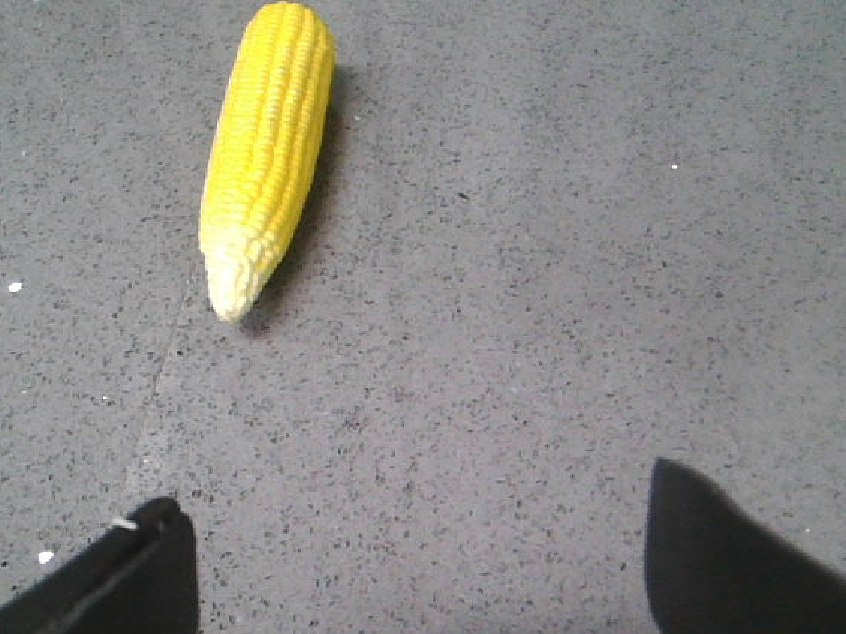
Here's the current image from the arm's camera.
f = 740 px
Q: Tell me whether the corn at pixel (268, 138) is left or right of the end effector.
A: Left.
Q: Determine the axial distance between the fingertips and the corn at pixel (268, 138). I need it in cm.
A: About 23.7 cm.
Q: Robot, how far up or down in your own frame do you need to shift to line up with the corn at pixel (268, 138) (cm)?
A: 4.1 cm up.
